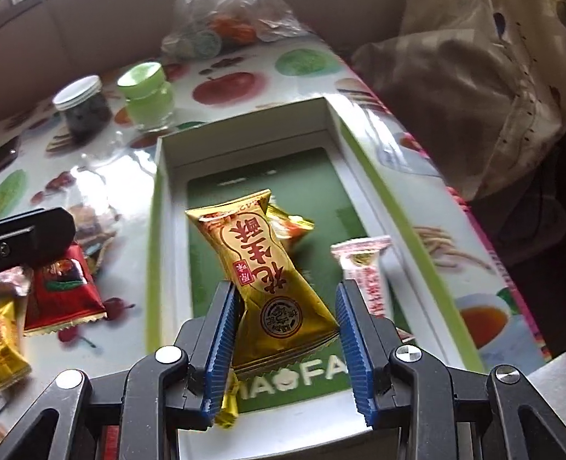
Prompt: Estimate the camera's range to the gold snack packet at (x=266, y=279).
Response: About 11.6cm from the camera.

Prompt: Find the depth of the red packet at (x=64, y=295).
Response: Estimated at 10.8cm.

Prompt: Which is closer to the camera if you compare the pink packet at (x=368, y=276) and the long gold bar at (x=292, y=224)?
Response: Closer: the pink packet

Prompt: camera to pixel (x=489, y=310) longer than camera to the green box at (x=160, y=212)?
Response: no

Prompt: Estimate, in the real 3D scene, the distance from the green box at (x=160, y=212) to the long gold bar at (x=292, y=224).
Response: Roughly 9.3cm.

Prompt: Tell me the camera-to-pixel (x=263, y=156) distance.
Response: Close to 28.1cm.

